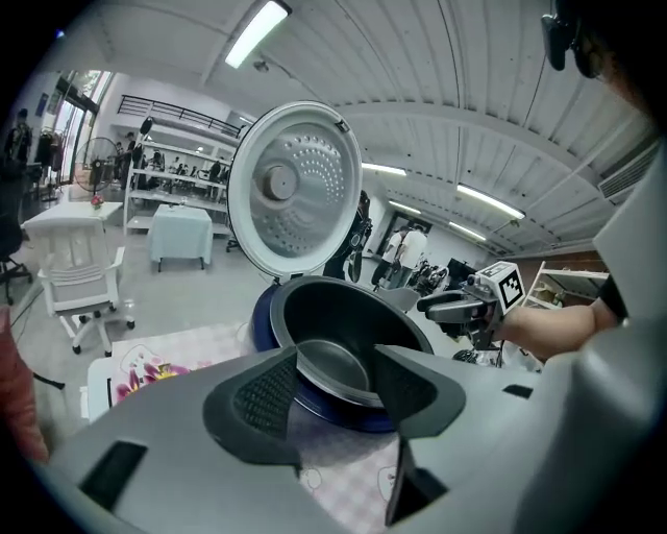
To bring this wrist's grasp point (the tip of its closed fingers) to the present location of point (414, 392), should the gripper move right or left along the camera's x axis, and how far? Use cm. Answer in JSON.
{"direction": "right", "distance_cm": 3.6}

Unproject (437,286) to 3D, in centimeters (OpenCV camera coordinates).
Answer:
(337.9, 52.3, 453.1)

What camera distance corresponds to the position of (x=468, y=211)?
3.32 m

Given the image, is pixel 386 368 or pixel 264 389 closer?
pixel 264 389

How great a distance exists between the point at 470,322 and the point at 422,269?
449.2cm

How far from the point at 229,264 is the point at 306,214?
7.602 ft

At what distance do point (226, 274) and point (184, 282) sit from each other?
1.758 feet

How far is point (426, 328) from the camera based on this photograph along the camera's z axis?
283.4 cm

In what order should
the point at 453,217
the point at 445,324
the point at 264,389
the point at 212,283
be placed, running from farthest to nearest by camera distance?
the point at 453,217, the point at 212,283, the point at 445,324, the point at 264,389

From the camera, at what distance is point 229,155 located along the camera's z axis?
7.761 feet

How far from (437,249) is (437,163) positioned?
10.215 feet

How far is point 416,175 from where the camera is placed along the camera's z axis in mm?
3130

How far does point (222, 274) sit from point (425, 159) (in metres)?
3.95

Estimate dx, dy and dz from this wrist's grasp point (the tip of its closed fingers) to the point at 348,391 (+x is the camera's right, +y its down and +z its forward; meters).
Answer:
(0.007, 0.056, 0.011)

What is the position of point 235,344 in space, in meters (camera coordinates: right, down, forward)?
(-0.227, 0.175, 0.315)

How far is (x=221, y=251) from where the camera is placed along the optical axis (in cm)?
224.6

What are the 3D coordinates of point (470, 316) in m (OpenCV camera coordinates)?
(0.235, 0.079, 0.212)

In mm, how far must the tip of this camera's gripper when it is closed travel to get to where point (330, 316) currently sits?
197

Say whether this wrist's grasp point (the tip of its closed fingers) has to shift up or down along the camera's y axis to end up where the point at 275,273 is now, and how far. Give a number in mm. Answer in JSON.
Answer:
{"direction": "up", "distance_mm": 48}

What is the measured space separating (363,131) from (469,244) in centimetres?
454.9

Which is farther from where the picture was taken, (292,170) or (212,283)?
(212,283)

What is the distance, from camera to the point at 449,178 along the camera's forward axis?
2.60 meters

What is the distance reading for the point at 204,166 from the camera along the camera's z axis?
2031 mm

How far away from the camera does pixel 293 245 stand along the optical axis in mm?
254

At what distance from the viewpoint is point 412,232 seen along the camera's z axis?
2962 mm

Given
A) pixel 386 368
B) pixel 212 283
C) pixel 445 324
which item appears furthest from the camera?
pixel 212 283

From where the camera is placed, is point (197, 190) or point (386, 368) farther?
point (197, 190)
